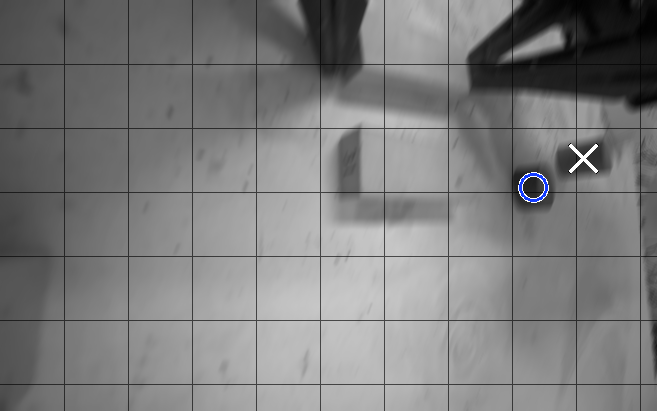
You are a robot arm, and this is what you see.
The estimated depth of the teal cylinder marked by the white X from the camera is 20.7cm.
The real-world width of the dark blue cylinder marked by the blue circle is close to 2.9cm.
